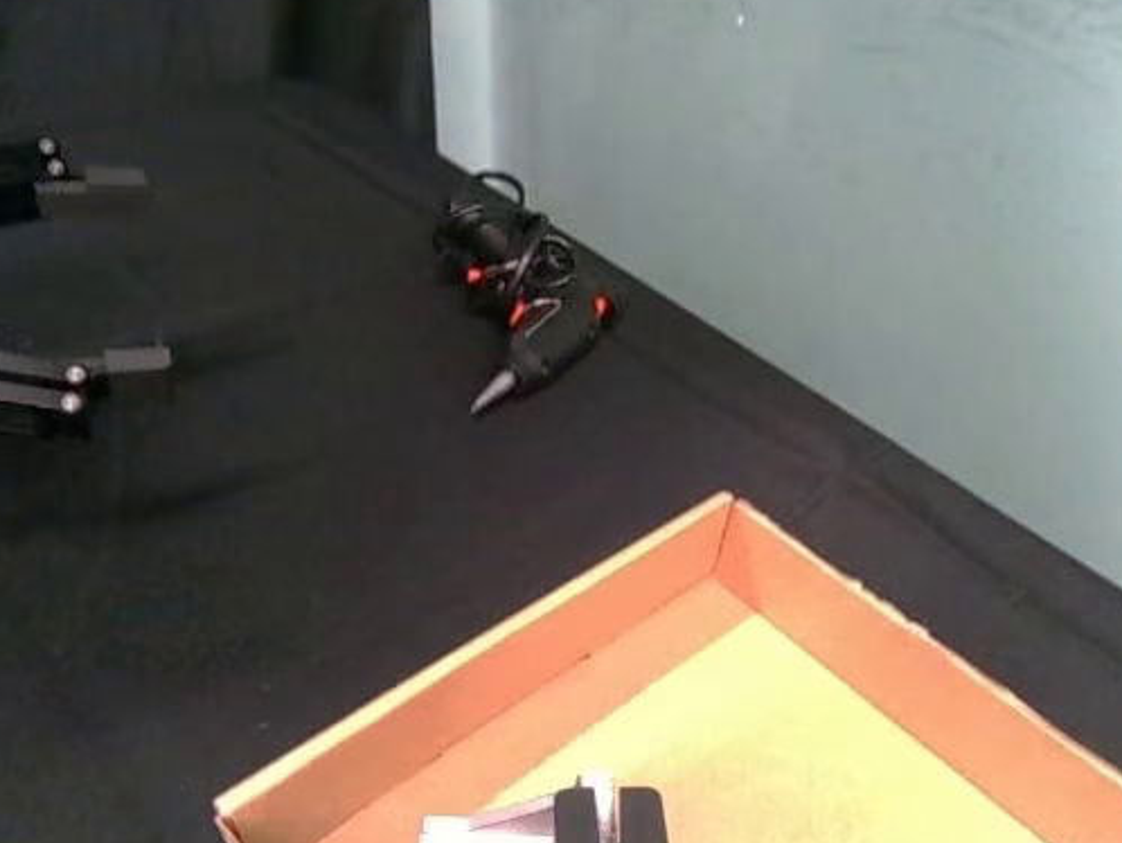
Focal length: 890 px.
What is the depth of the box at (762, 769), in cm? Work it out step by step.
True size ~ 23.8 cm
Edges: (271, 764), (1118, 773)
Apparent size = sqrt((1118 - 271)**2 + (773 - 764)**2) = 847 px
Distance from the camera = focal length * true size / apparent size = 890 * 23.8 / 847 = 25.0 cm
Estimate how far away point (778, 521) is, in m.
0.376
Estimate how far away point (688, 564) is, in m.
0.328
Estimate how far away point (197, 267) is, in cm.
48.6
